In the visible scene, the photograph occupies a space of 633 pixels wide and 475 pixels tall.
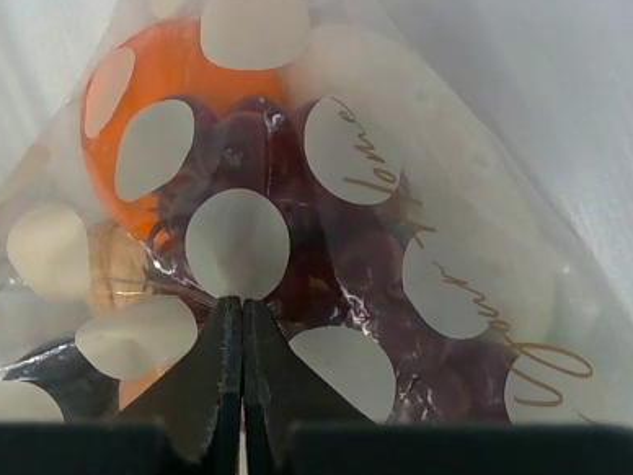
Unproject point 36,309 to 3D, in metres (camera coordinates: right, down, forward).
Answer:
(-0.072, 0.019, 0.159)

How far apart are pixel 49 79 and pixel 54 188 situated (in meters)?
0.132

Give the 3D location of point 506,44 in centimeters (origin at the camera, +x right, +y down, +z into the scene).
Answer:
(6.7, -6.8, 23.2)

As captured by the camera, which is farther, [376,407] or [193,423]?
[376,407]

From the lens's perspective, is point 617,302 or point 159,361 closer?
point 159,361

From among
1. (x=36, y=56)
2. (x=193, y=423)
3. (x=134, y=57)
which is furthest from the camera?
(x=36, y=56)

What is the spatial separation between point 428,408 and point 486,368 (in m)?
0.020

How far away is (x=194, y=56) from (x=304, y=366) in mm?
101

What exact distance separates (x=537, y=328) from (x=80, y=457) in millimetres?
209

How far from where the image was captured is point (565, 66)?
22.9cm

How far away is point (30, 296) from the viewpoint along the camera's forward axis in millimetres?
161

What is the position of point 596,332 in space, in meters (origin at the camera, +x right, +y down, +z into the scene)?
(0.098, 0.033, 0.235)

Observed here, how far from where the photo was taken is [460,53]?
236 mm

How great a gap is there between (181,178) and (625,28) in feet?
0.532

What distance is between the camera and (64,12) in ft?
0.896

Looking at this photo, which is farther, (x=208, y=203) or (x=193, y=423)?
(x=208, y=203)

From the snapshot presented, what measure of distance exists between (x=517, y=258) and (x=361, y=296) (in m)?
0.092

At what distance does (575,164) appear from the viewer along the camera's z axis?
232mm

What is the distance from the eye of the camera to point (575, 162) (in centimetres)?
23.2

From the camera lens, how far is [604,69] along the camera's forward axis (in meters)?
0.226

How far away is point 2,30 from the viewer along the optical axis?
0.282 metres

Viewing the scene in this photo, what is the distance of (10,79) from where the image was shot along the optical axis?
0.284 meters

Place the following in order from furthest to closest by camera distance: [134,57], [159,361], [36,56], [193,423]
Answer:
1. [36,56]
2. [134,57]
3. [159,361]
4. [193,423]
